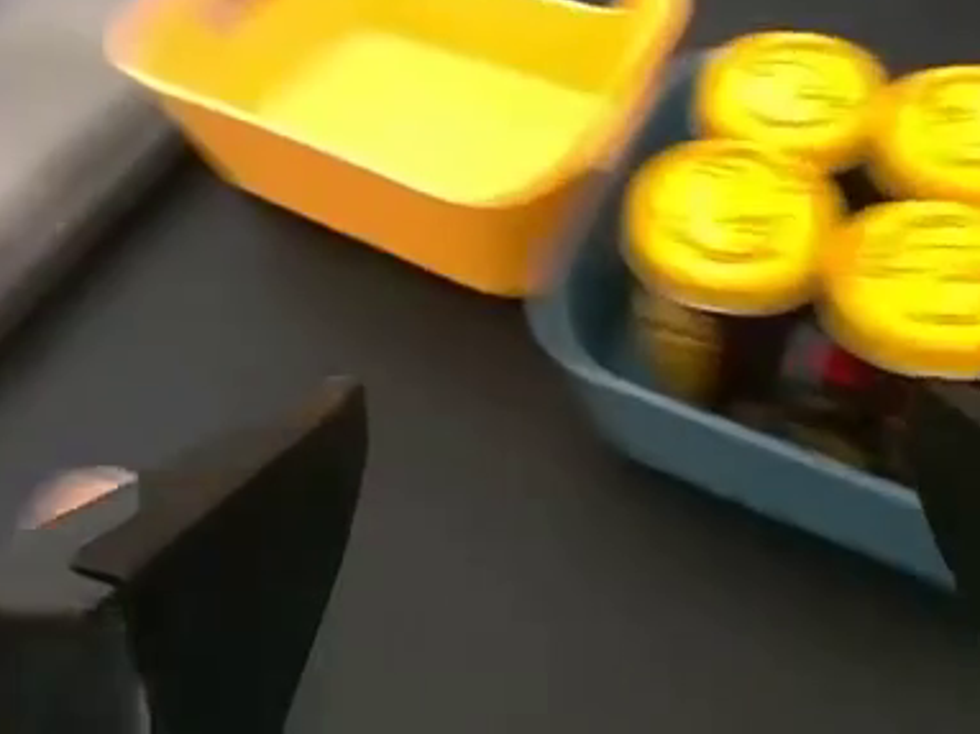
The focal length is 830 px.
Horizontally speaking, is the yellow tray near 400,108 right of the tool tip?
no
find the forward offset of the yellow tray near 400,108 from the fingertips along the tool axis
31.4 centimetres
